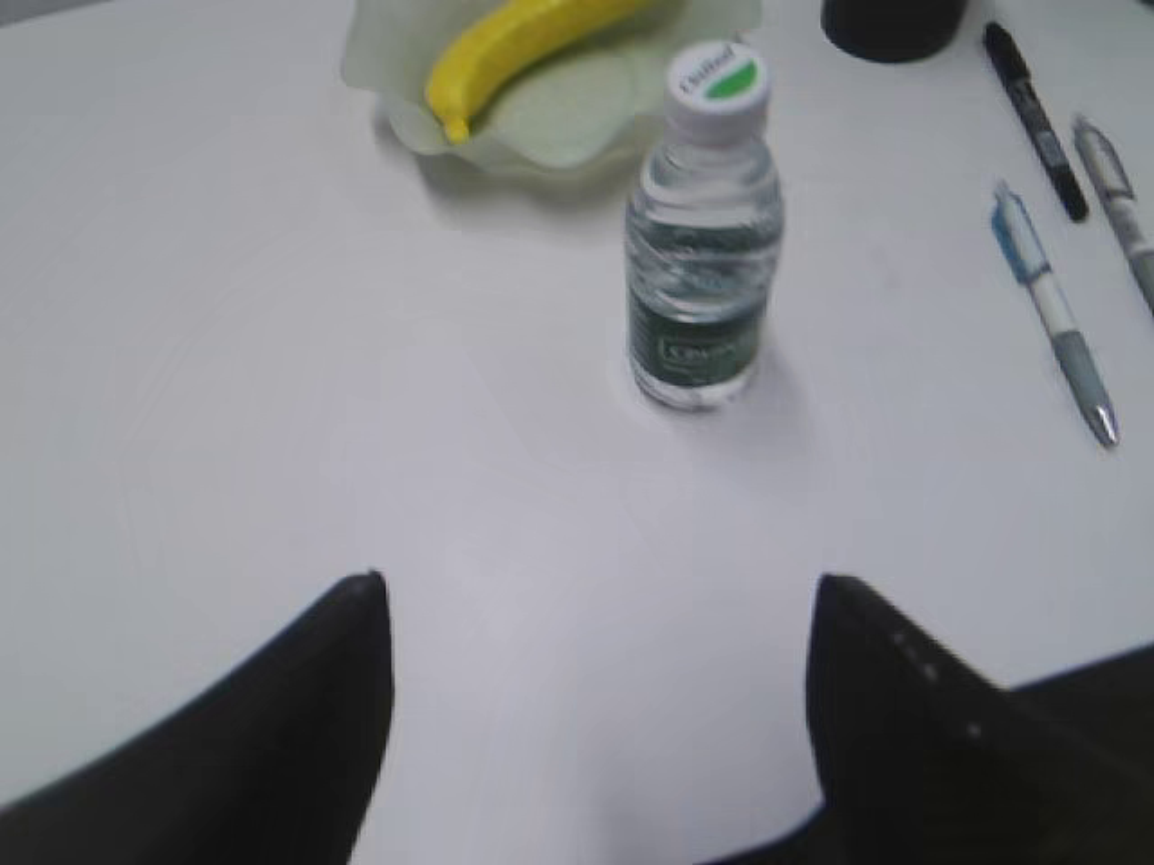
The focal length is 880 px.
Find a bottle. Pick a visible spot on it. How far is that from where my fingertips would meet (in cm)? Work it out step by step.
Where the fingertips would meet: pixel (598, 659), depth ≈ 12.0 cm
Bottle: pixel (707, 215), depth ≈ 28.4 cm
Ahead = object depth − fingertip depth = 28.4 − 12.0 = 16.4 cm
Right of the fingertips ≈ 3.9 cm
Down from the fingertips ≈ -9.4 cm
Straight-line distance = √(ahead² + right² + down²) = √(16.4² + 3.9² + (-9.4)²) = 19.3 cm
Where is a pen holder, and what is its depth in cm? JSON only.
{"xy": [888, 31], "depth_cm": 47.4}
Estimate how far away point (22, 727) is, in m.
0.354
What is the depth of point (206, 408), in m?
0.421
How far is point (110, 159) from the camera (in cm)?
51.0
